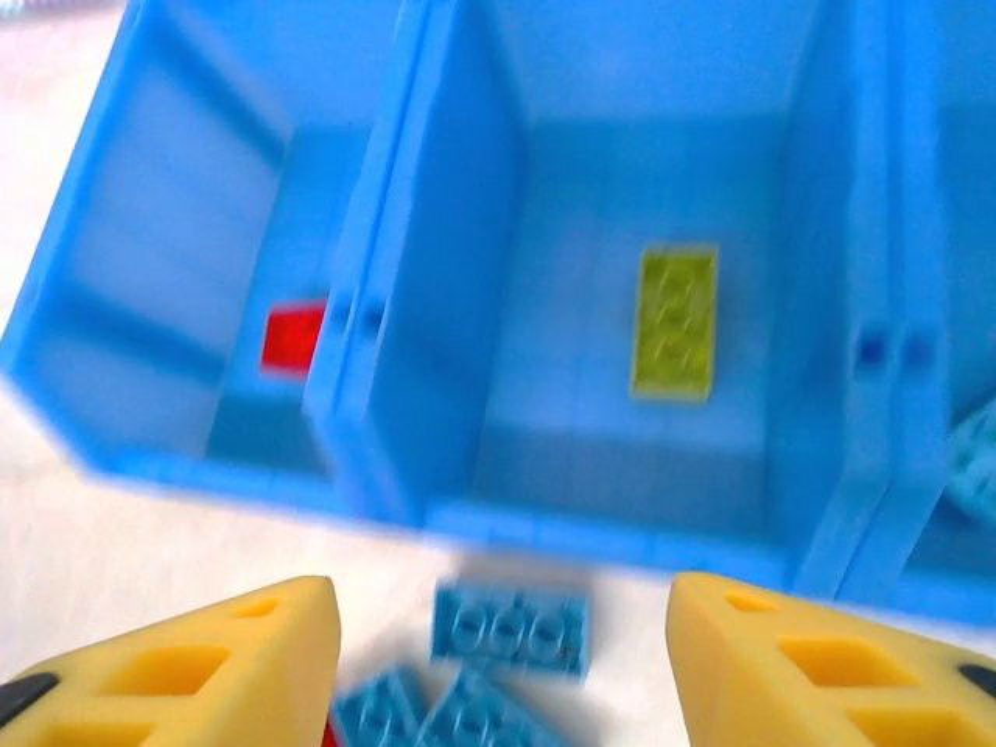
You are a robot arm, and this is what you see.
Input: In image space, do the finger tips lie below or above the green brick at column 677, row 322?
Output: In the picture, the finger tips are below the green brick at column 677, row 322.
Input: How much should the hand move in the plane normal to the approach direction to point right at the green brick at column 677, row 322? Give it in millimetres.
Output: You'd move 77 millimetres to the right and 22 millimetres down.
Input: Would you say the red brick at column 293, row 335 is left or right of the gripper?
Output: It's left for the red brick at column 293, row 335.
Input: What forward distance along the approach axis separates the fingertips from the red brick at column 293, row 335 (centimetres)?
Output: 21.3 centimetres forward.
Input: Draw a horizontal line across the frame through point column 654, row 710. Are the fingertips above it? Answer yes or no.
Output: Yes.
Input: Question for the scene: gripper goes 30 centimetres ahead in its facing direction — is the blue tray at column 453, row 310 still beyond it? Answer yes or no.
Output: No.
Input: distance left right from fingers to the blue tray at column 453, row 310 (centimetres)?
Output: Best guess: 1.7 centimetres to the left.
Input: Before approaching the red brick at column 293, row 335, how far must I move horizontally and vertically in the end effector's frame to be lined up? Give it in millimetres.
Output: The sideways and vertical offset from the gripper's axis to the red brick at column 293, row 335 is 101 millimetres to the left and 44 millimetres down.
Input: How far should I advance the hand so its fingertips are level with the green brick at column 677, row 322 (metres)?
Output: Approx. 0.175 metres.
